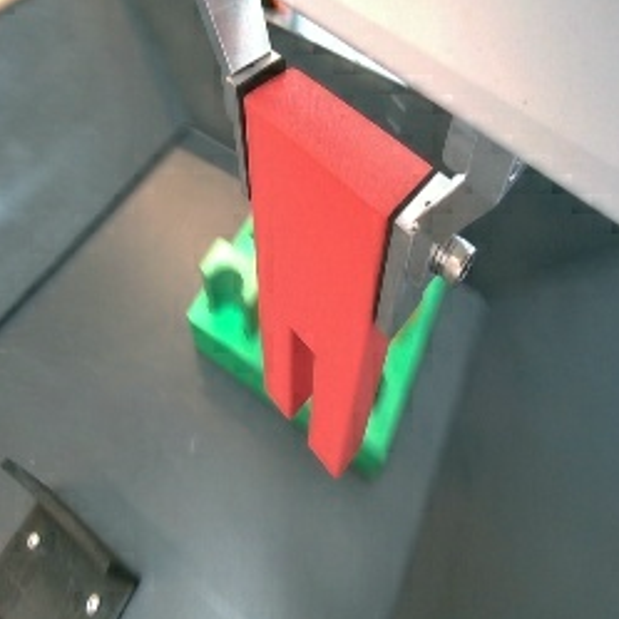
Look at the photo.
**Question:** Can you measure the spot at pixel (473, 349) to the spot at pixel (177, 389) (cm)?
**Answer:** about 35.0 centimetres

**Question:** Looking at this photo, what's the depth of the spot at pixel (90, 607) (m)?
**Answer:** about 0.328 metres

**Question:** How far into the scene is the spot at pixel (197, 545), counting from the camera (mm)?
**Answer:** about 364 millimetres

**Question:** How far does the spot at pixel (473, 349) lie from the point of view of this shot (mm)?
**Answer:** about 471 millimetres

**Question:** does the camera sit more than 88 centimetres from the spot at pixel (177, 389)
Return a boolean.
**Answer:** false

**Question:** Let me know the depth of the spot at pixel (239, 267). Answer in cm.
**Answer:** about 38.1 centimetres

